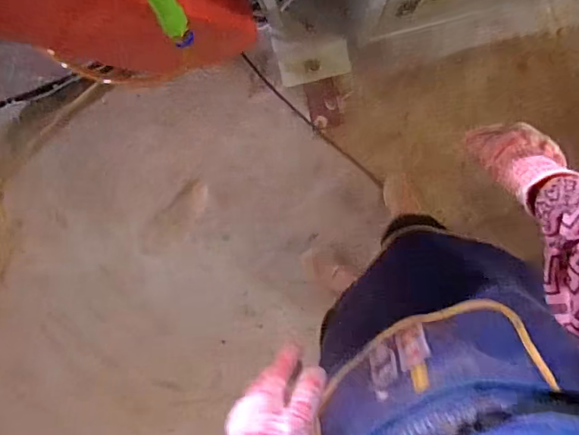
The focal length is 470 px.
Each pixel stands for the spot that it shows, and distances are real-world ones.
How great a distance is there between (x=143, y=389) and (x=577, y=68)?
1.41 meters

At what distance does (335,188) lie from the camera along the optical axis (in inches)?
48.20

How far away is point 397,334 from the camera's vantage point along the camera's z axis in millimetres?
547

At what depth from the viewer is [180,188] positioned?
125.6 cm

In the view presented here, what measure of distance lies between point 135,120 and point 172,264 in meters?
0.40

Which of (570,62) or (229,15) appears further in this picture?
(570,62)

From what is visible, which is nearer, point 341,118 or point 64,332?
point 341,118

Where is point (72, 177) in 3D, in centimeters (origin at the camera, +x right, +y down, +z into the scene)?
(-59.0, -11.1, 124.7)

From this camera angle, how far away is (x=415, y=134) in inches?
46.64

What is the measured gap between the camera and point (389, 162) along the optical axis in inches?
47.52

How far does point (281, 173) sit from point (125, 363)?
708mm

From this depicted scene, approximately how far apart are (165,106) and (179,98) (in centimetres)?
4.4

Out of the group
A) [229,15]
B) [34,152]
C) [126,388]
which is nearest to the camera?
[229,15]

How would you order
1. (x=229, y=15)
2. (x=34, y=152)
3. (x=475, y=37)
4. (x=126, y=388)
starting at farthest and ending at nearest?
(x=126, y=388)
(x=34, y=152)
(x=475, y=37)
(x=229, y=15)

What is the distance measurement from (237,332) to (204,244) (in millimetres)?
252

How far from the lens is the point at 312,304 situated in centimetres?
125.3

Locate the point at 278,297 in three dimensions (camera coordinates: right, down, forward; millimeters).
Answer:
(-31, 209, 1273)

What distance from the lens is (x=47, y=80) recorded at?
1.21 metres

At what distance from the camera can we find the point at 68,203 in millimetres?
1251

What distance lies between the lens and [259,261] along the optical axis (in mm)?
1275

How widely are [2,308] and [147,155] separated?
0.59m

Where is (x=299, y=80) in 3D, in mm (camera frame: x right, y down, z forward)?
(22, -324, 1089)
